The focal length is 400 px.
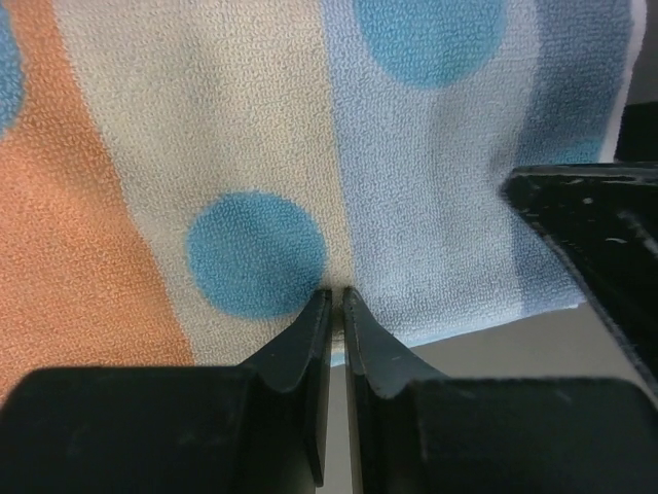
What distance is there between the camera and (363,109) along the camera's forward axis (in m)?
0.12

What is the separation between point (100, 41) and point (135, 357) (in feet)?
0.32

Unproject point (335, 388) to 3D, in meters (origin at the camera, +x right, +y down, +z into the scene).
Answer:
(0.001, 0.059, 0.168)

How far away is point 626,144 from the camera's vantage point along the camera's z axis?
0.477 ft

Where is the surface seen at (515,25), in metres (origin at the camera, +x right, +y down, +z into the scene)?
(0.055, -0.067, 0.119)

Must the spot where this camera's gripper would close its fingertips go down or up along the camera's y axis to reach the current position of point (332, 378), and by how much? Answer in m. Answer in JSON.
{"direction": "down", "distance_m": 0.035}

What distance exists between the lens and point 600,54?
0.13 metres

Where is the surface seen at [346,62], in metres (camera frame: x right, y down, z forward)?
(0.004, -0.053, 0.114)

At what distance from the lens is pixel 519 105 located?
130mm

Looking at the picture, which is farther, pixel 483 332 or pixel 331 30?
pixel 483 332

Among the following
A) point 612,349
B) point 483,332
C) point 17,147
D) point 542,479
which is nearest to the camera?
point 542,479

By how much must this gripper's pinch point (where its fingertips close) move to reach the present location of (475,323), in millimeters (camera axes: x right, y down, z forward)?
(55, 11, 10)

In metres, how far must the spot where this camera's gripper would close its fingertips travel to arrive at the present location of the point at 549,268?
0.09

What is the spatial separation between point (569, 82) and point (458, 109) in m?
0.04

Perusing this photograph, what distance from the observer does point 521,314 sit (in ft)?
0.53

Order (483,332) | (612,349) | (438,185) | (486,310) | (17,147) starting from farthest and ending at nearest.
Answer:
(612,349) > (483,332) > (486,310) > (438,185) > (17,147)

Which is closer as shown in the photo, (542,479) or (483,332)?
(542,479)

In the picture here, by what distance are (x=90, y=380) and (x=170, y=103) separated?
0.09 metres

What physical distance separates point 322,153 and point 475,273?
7.4 centimetres

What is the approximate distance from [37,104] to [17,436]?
10.2 centimetres

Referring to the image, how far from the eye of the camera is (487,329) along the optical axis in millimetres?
178

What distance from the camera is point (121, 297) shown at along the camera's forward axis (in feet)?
0.41

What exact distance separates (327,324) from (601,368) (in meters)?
0.16

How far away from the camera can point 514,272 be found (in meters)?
0.15

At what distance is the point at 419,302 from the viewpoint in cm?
15.1

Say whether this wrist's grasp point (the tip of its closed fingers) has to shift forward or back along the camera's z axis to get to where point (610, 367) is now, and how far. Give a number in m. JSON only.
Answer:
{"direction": "forward", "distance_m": 0.053}

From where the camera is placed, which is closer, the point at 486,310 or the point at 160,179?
the point at 160,179
